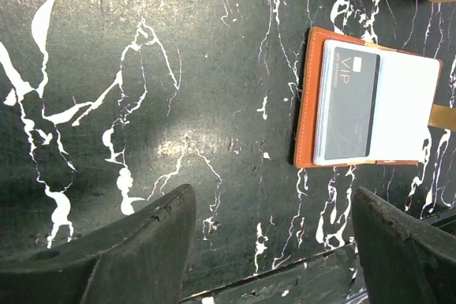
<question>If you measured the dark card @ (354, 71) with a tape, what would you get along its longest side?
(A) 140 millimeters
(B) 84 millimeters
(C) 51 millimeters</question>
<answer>(B)</answer>
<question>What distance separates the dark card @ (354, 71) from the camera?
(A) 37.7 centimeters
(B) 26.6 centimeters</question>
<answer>(B)</answer>
